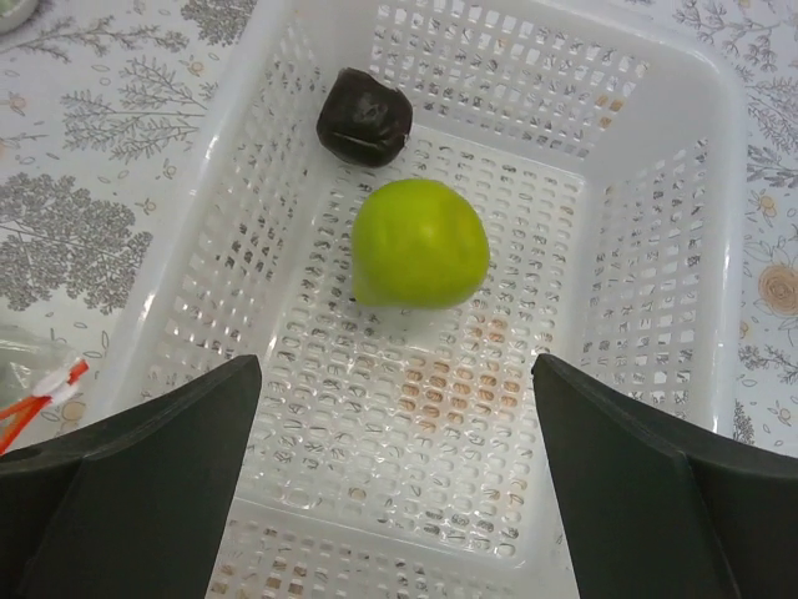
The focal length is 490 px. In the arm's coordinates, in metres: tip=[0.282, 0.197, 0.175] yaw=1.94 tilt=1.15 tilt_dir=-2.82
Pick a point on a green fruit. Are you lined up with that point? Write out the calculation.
Green fruit: pixel (419, 243)
Going straight down, the gripper lands at: (369, 405)
Gap right in the image ≈ 0.018 m
Gap up in the image ≈ 0.072 m
Image right, in the arm's axes = (cos(yaw), sin(yaw)) = (cos(1.94), sin(1.94)) = (-0.361, 0.933)
Image up, in the arm's axes = (-sin(yaw), cos(yaw)) = (-0.933, -0.361)
Move = gap right × image right + gap up × image up = 0.018 × (-0.361, 0.933) + 0.072 × (-0.933, -0.361) = (-0.074, -0.009) m
New position = tip + move = (0.282, 0.197) + (-0.074, -0.009) = (0.208, 0.188) m
Length of the move = √((-0.074)² + (-0.009)²) = 0.075 m
Lined up (within 0.02 m)? 0.075 ≥ 0.02, so no
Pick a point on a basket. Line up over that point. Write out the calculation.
Basket: pixel (648, 162)
Going straight down, the gripper lands at: (369, 405)
Gap right in the image ≈ 0.170 m
Gap up in the image ≈ 0.150 m
Image right, in the arm's axes = (cos(yaw), sin(yaw)) = (cos(1.94), sin(1.94)) = (-0.361, 0.933)
Image up, in the arm's axes = (-sin(yaw), cos(yaw)) = (-0.933, -0.361)
Move = gap right × image right + gap up × image up = 0.170 × (-0.361, 0.933) + 0.150 × (-0.933, -0.361) = (-0.201, 0.104) m
New position = tip + move = (0.282, 0.197) + (-0.201, 0.104) = (0.081, 0.301) m
Length of the move = √((-0.201)² + 0.104²) = 0.226 m
Lined up already (within 0.02 m)? 0.226 ≥ 0.02, so no
